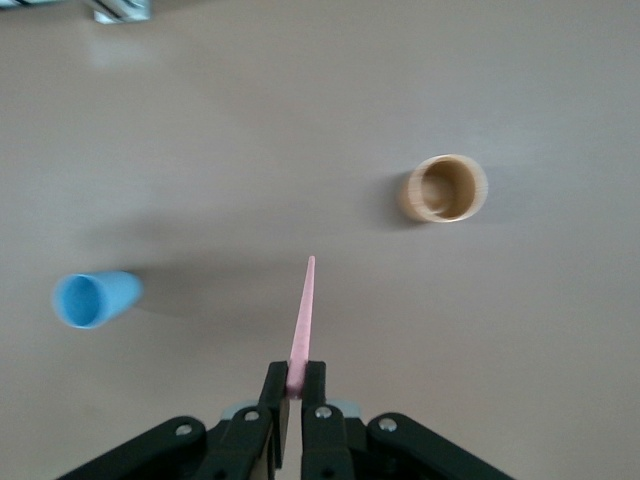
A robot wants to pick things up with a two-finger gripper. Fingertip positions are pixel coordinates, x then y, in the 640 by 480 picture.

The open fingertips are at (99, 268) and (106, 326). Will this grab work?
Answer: Yes

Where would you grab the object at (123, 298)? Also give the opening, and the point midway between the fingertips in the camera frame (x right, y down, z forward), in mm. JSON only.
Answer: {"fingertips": [[81, 268], [103, 326]], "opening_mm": 90, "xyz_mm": [-337, 82, 561]}

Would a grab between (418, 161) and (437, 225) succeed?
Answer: Yes

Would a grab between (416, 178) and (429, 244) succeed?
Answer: No

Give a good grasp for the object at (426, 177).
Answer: [[440, 154], [452, 223]]

